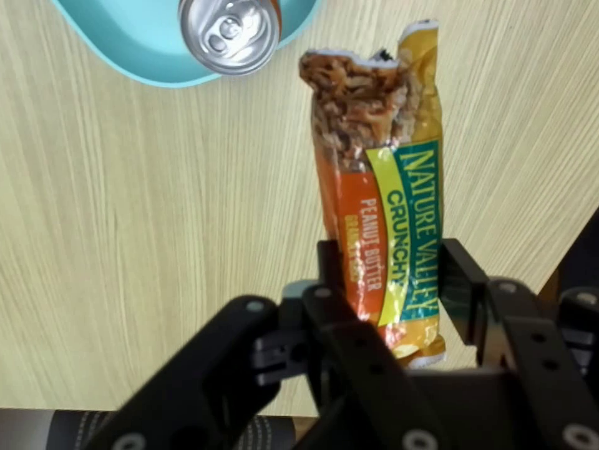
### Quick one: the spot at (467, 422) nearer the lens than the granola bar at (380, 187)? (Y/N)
Y

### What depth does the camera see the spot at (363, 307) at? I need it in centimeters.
15.6 cm

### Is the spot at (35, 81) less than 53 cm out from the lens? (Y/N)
Y

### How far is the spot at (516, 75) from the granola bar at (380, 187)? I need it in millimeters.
308 mm

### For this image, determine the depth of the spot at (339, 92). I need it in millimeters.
139 mm

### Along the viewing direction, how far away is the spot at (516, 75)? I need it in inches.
15.0 in

